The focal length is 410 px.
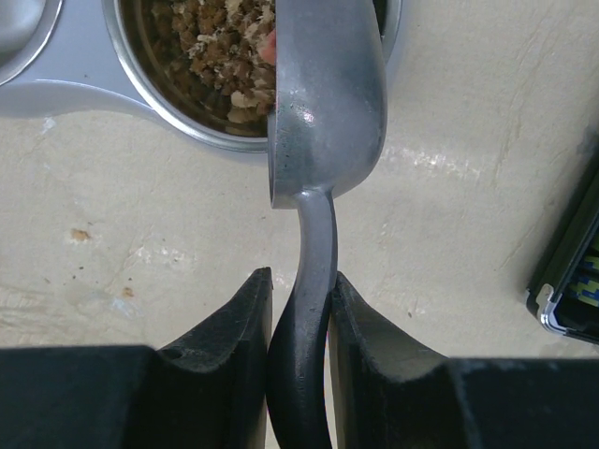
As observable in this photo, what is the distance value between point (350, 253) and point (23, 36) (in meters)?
0.223

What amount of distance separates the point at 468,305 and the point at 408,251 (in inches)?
2.41

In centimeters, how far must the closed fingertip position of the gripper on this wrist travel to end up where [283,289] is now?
13.6

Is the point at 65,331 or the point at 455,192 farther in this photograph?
the point at 65,331

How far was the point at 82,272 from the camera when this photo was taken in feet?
0.926

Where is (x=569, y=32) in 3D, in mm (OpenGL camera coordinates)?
(154, 110, -229)

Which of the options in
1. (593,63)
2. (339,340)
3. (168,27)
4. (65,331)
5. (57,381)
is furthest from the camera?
(65,331)

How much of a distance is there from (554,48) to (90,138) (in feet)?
0.928

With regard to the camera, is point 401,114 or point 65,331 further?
point 65,331

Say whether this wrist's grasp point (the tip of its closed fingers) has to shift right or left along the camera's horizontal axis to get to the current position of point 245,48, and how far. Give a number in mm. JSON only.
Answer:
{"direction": "left", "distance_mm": 27}

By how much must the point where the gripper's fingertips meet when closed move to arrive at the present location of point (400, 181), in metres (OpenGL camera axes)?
(0.064, 0.056, -0.110)

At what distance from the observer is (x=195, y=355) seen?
7.2 cm

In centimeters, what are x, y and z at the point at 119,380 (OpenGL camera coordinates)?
(-1.5, -1.3, -3.4)

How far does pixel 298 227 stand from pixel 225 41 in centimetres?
11.9

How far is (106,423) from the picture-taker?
0.106 feet

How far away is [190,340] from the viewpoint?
8.4 centimetres

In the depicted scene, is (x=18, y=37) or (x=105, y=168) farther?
(x=105, y=168)

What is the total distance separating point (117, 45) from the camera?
0.622 ft

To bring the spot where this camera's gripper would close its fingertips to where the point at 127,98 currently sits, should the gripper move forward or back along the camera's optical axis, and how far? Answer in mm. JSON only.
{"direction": "forward", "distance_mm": 49}

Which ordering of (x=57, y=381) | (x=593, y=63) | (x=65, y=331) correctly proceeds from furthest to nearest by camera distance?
1. (x=65, y=331)
2. (x=593, y=63)
3. (x=57, y=381)

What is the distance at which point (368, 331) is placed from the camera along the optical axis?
3.50 inches

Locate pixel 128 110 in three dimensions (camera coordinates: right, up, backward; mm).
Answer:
(-89, 59, -213)

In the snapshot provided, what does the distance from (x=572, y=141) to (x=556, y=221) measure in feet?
0.169

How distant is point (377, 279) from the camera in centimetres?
27.8

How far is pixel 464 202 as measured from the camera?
0.261 metres

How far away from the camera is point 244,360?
0.261 feet

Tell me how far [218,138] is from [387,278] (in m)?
0.149
